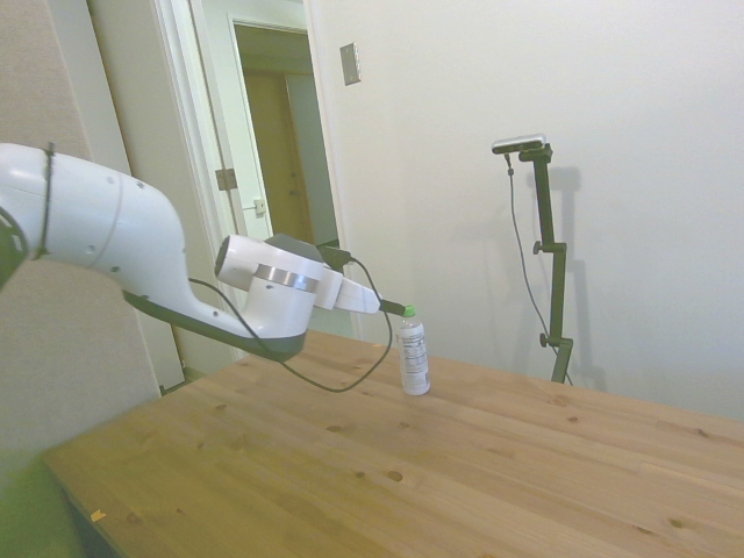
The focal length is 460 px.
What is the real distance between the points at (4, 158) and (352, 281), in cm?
45.7
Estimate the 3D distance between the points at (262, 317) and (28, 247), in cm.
27.4
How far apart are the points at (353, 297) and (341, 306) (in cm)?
2.5
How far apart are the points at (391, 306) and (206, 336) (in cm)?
35.9
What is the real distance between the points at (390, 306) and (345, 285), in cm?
13.1
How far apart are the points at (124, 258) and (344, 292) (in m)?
0.340
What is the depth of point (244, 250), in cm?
66.4
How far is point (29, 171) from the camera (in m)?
0.408
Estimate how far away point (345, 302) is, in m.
0.735
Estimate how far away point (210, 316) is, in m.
0.569
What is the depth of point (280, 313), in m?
0.627
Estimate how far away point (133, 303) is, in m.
0.514
